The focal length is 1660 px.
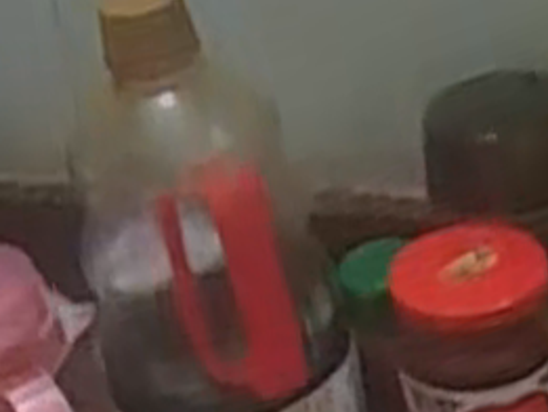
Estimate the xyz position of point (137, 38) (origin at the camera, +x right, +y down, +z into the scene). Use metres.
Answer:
(-0.051, -0.063, 0.637)

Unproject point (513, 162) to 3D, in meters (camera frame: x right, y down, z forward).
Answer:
(0.113, -0.020, 0.785)

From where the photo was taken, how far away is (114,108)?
0.640 m

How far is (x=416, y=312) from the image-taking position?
67.9 cm

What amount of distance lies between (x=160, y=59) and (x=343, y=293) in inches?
5.35

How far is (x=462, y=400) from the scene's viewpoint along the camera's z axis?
2.207ft

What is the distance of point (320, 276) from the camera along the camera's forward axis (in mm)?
693

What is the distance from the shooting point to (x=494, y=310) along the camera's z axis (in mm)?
667

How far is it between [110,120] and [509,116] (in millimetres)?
219

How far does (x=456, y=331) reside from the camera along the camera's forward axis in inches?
26.73

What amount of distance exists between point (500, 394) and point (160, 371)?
0.135 meters

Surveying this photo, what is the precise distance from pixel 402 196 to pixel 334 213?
35mm

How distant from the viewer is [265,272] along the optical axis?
655 mm

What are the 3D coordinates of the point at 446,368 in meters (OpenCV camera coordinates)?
(0.069, 0.066, 0.669)

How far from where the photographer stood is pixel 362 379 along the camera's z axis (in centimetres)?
72.4

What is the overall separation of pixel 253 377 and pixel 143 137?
106 millimetres

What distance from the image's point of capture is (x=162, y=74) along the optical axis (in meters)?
0.645
